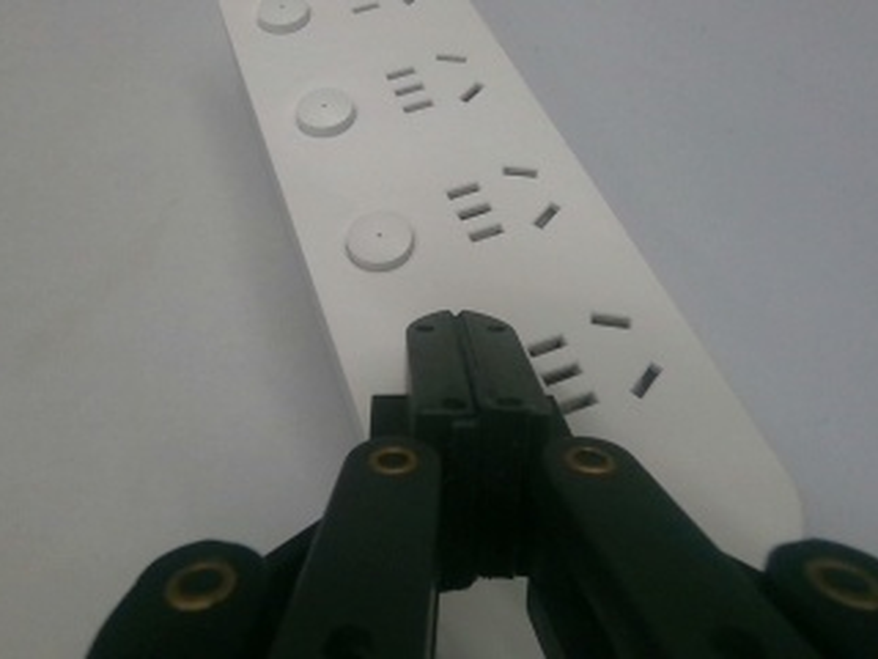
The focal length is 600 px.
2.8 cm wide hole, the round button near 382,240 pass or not Yes
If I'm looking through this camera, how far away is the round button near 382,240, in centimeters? 12.7
